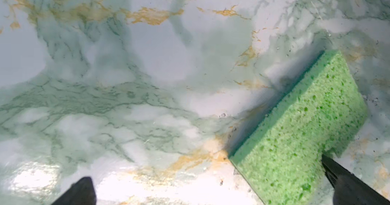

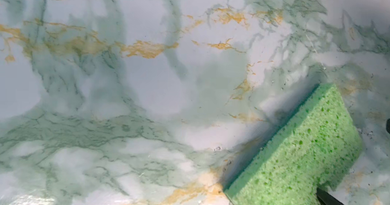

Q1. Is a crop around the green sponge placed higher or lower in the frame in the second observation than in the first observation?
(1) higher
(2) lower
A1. (2)

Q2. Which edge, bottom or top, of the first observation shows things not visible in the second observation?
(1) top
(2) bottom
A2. (2)

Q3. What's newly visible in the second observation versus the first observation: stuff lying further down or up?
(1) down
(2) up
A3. (2)

